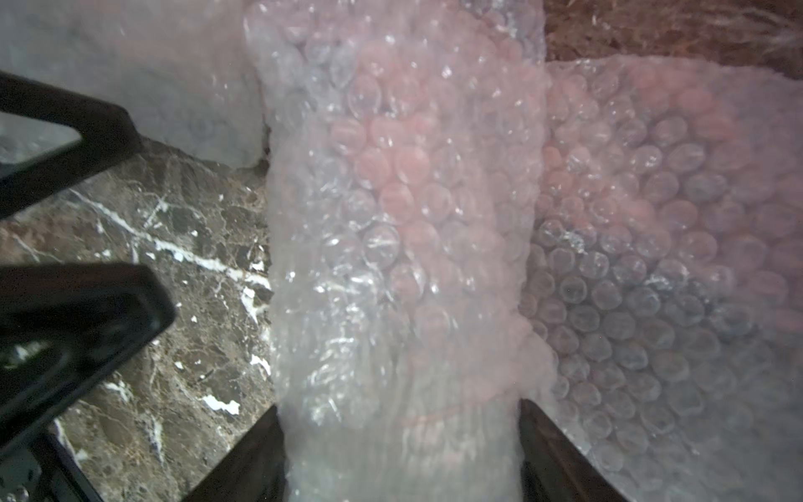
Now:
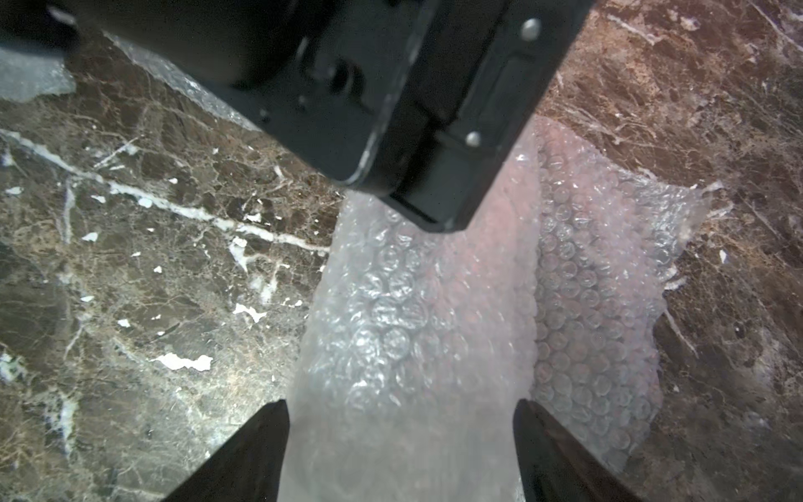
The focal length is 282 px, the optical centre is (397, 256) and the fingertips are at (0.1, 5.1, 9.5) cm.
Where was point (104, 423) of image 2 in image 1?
[178, 445]
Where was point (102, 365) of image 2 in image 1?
[171, 398]
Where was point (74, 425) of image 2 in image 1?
[162, 442]
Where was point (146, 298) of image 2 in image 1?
[189, 344]
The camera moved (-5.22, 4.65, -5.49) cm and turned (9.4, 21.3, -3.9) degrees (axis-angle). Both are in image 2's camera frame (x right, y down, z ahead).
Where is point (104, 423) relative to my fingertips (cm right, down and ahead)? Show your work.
In image 1: (178, 445)
Lens distortion: small
Without the rotation = (178, 445) rotated by (-9.4, -21.3, 3.9) degrees = (-198, 648)
Disparity in x = -198 - 104 = -302 px
Pixels from centre = -198 - 397 = -595 px
Depth = (focal length × move right - pixels from centre × move ahead) / disparity = (282 × (-5.22) - (-595) × (-5.49)) / (-302) = (-1472.04 - 3266.55) / (-302) = -4738.59 / (-302) = 15.7 cm
Right of the camera ≈ -16.4 cm
Down from the camera ≈ 8.7 cm
Offset = (right, down, depth) - fingertips = (-16.4, 8.7, 15.7) - (0.1, 5.1, 9.5) = (-16.5, 3.6, 6.2) cm
Between the fingers? no
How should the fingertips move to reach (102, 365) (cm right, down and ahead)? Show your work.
In image 1: (171, 398)
Lens distortion: small
Without the rotation = (171, 398) rotated by (-9.4, -21.3, 3.9) degrees = (-186, 548)
Disparity in x = -186 - 102 = -288 px
Pixels from centre = -186 - 397 = -583 px
Depth = (focal length × move right - pixels from centre × move ahead) / disparity = (282 × (-5.22) - (-583) × (-5.49)) / (-288) = (-1472.04 - 3200.67) / (-288) = -4672.71 / (-288) = 16.2 cm
Right of the camera ≈ -17.1 cm
Down from the camera ≈ 5.8 cm
Offset = (right, down, depth) - fingertips = (-17.1, 5.8, 16.2) - (0.1, 5.1, 9.5) = (-17.2, 0.7, 6.7) cm
Between the fingers? no
